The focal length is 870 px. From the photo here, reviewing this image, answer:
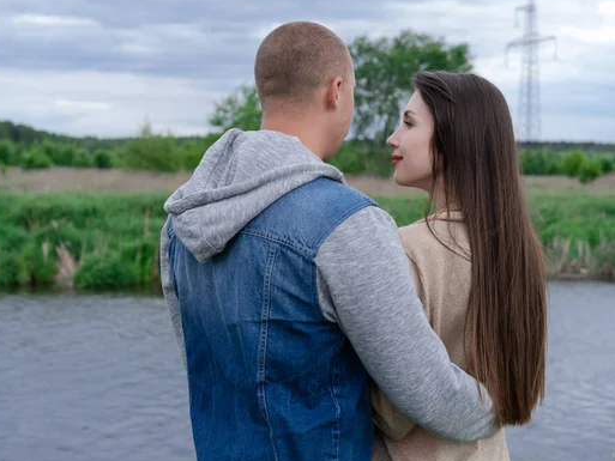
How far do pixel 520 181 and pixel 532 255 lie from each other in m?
0.17

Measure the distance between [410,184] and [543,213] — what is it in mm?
19694

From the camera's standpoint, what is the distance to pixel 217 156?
1.72 meters

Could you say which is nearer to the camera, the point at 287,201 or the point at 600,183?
the point at 287,201

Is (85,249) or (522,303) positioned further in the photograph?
(85,249)

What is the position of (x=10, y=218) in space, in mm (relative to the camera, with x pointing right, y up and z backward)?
(-5923, 239, -17417)

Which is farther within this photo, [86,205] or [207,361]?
[86,205]

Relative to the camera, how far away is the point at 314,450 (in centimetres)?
157

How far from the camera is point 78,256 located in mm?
15991

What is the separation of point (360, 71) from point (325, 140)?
40.5 meters

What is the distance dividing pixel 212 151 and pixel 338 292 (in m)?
0.42

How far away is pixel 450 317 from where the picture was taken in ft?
5.71

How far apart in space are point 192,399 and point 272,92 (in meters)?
0.67

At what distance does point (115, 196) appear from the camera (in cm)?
2135

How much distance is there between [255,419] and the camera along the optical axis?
1624 millimetres

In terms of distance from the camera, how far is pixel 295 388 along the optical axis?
1.58 m

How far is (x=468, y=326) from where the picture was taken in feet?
5.71

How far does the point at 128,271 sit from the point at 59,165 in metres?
41.8

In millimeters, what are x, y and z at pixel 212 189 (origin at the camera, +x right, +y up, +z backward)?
(-175, 75, -1612)

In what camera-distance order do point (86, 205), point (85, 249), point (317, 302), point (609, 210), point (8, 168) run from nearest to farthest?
point (317, 302), point (85, 249), point (86, 205), point (609, 210), point (8, 168)

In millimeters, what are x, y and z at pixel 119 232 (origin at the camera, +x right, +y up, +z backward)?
(-3635, -46, -16888)

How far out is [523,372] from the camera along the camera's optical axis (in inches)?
70.6

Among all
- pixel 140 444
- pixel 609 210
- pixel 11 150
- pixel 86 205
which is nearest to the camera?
pixel 140 444
